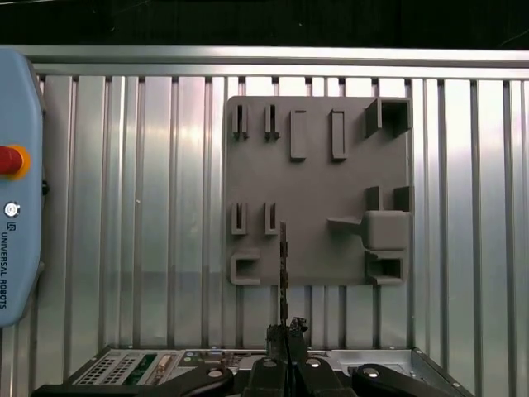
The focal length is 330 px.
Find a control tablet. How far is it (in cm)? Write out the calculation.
Pixel: (17, 240)
Edges: (21, 55), (21, 317)
Size in the image = 317 - 55 = 262 px
True size: about 27.8 cm
Depth = focal length * true size / size in the image = 330 * 27.8 / 262 = 35.0 cm
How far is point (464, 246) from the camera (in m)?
0.38
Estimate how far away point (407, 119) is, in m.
0.34
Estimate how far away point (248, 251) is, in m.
0.36
